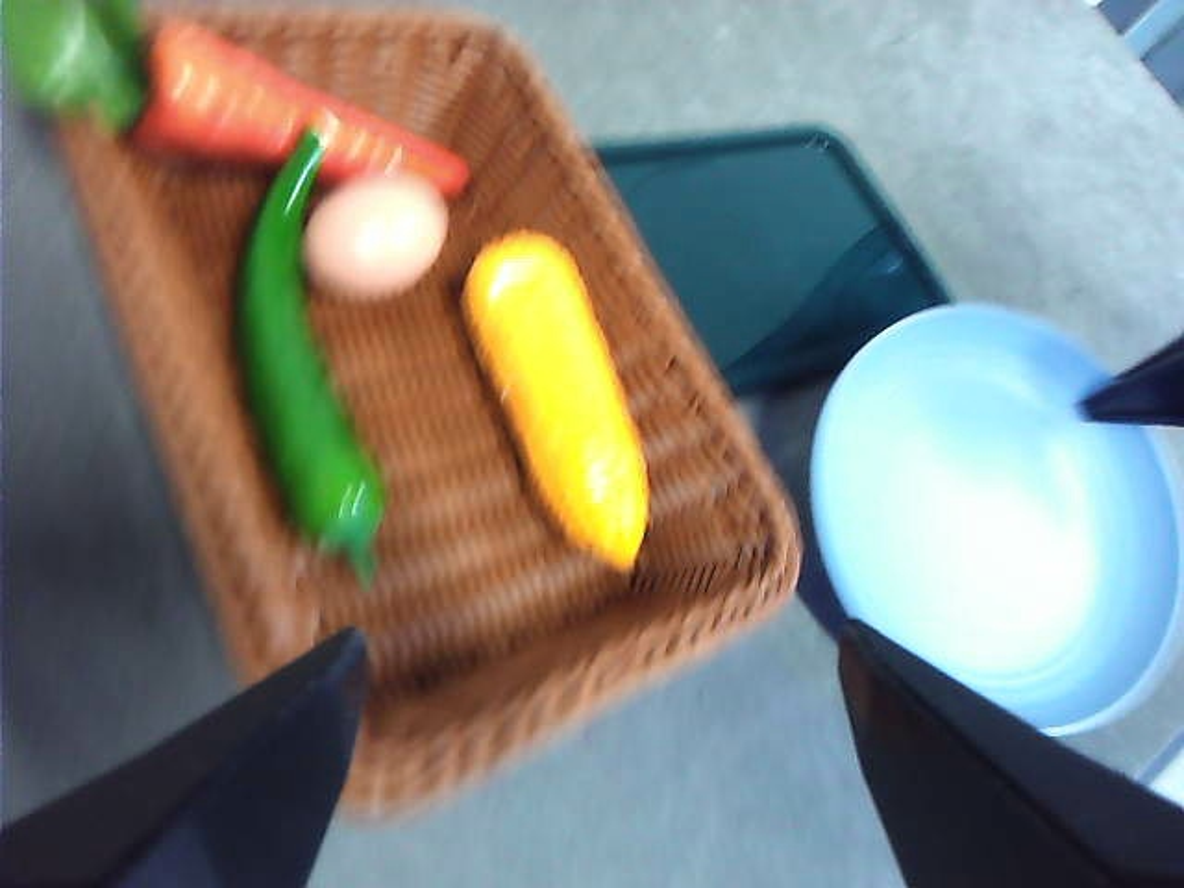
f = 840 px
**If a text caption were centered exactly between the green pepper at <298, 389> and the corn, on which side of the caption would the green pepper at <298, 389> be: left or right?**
Left

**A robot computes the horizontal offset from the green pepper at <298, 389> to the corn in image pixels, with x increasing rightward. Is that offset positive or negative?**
Positive

